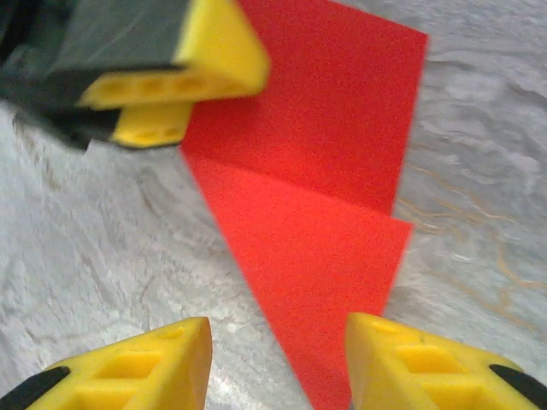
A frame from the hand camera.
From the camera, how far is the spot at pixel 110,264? 20.7 centimetres
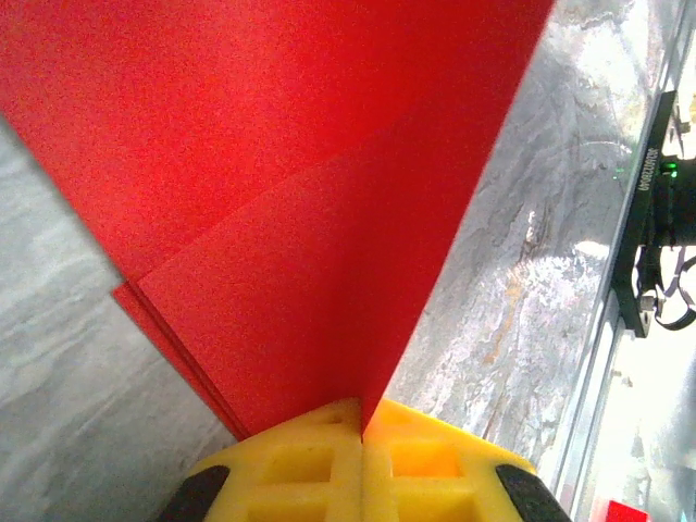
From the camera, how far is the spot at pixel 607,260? 24.6 centimetres
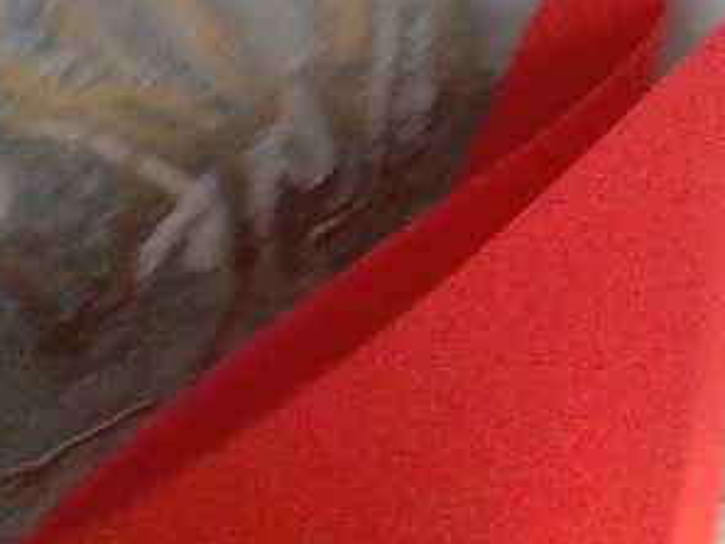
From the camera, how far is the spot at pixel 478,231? 9.1 centimetres
